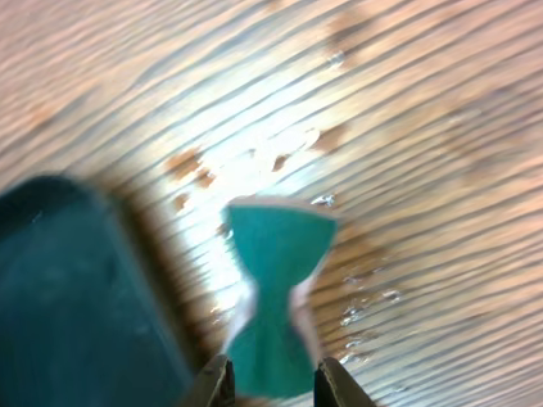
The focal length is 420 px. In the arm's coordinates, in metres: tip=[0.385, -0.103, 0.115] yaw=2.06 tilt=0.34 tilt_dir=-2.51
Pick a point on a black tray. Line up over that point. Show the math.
Black tray: at (7, 317)
Going straight down, the gripper lands at: (285, 272)
Offset right in the picture ≈ -0.152 m
Offset up in the picture ≈ -0.028 m
Picture right, in the arm's axes = (cos(yaw), sin(yaw)) = (cos(2.06), sin(2.06)) = (-0.470, 0.883)
Picture up, in the arm's axes = (-sin(yaw), cos(yaw)) = (-0.883, -0.470)
Move = offset right · picture right + offset up · picture up = -0.152 · (-0.470, 0.883) + (-0.028) · (-0.883, -0.470) = (0.096, -0.121) m
New position = tip + move = (0.385, -0.103) + (0.096, -0.121) = (0.481, -0.224) m
Distance to move = √(0.096² + (-0.121)²) = 0.154 m
Lined up before the move (within 0.02 m)? 0.154 ≥ 0.02, so no
